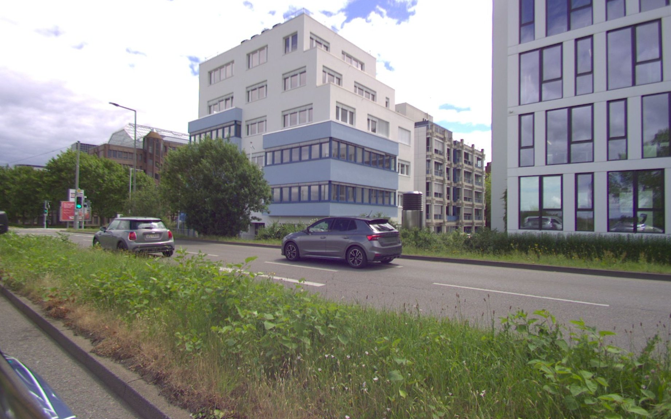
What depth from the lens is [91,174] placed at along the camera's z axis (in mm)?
64611

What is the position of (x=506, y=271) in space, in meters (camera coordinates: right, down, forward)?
(4.39, 1.54, 9.45)

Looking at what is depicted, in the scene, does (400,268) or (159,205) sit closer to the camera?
(400,268)

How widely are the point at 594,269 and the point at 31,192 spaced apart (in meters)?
85.3

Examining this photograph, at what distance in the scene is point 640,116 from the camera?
1779 centimetres

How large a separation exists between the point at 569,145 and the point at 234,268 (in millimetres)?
18632

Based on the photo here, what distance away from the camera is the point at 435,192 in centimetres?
5963

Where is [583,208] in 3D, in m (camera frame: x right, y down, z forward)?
(12.89, -0.04, 19.25)

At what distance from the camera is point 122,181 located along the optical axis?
2558 inches

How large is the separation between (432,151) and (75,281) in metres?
57.3

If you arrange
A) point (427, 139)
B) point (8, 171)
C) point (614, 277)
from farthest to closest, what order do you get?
point (8, 171)
point (427, 139)
point (614, 277)

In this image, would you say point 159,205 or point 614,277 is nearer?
point 614,277

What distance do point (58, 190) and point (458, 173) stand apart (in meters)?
73.6

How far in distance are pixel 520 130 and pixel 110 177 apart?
66982 millimetres

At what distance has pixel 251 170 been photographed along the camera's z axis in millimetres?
20813

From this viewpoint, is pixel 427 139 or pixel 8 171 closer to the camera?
pixel 427 139

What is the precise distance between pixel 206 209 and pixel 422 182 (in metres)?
44.3

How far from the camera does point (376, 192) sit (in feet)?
120

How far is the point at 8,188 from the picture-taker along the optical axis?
232 feet

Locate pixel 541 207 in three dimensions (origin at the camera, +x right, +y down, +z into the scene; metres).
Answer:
(11.40, -0.11, 20.42)

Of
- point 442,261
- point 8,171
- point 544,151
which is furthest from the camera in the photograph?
point 8,171

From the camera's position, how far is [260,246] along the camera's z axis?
55.7ft

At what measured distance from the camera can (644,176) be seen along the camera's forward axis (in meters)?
17.7
